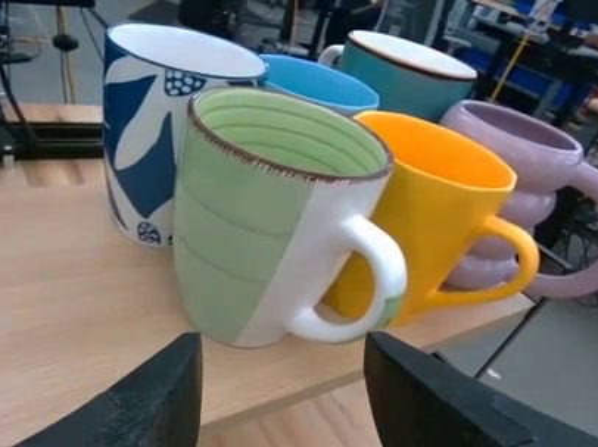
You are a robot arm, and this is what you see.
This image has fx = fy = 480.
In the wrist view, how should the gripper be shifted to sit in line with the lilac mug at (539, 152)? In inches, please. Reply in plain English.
Shift 6.1 in right and 0.9 in up.

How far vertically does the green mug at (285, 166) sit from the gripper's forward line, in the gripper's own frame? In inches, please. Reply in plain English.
Go 1.2 in up.

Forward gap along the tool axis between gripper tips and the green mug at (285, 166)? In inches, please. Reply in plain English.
Still 2.8 in.

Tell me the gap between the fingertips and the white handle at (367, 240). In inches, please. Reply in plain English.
3.4 in from the fingertips.

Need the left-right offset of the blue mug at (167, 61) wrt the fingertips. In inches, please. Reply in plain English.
That's 1.8 in left.

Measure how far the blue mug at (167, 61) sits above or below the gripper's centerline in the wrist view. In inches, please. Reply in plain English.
Estimate: 2.7 in up.

